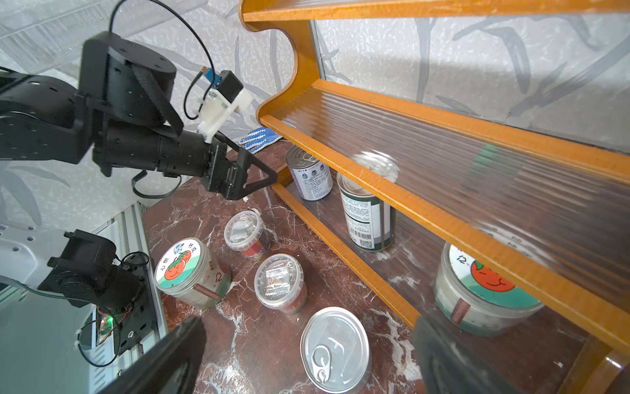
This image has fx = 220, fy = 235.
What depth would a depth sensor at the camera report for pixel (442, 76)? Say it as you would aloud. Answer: fifty-two centimetres
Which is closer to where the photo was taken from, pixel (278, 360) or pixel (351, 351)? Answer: pixel (351, 351)
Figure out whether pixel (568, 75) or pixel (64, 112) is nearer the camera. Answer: pixel (64, 112)
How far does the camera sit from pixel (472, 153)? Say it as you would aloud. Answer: twenty-three centimetres
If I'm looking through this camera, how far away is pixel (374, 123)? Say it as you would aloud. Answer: thirty-one centimetres
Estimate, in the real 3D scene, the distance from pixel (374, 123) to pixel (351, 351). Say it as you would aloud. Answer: twenty-six centimetres
